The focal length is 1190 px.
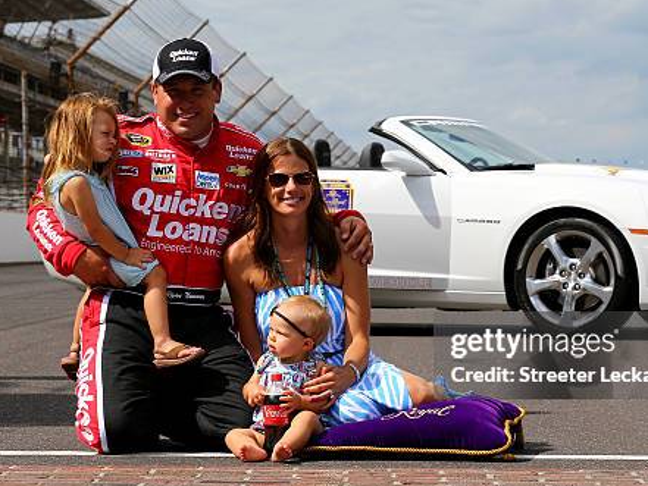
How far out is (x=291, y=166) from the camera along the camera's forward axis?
15.0 ft

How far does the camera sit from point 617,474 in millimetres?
3931

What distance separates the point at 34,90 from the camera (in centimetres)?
4076

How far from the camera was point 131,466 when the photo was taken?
416 cm

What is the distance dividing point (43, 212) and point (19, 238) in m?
22.6

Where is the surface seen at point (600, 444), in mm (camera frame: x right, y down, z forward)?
(1071, 781, 4591)

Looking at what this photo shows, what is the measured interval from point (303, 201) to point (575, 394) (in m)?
2.11

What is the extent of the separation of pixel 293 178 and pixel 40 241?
39.6 inches

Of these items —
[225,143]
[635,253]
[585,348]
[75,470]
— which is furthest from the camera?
[635,253]

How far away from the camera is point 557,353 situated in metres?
5.76

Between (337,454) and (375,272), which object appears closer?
(337,454)

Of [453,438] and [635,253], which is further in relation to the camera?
[635,253]

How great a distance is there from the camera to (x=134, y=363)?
14.7ft

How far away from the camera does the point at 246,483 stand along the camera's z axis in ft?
12.5

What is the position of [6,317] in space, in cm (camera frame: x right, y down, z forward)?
(-289, 68, 1092)

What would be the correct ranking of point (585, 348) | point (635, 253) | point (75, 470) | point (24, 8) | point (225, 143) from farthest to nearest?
point (24, 8)
point (635, 253)
point (585, 348)
point (225, 143)
point (75, 470)

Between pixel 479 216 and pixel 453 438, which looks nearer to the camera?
pixel 453 438

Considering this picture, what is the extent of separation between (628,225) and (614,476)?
3765 mm

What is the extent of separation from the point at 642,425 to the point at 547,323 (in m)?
2.48

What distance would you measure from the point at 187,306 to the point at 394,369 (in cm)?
85

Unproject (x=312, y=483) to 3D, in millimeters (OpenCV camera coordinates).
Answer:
(-38, 771, 3805)

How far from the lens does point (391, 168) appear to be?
311 inches

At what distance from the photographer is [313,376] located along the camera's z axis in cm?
432
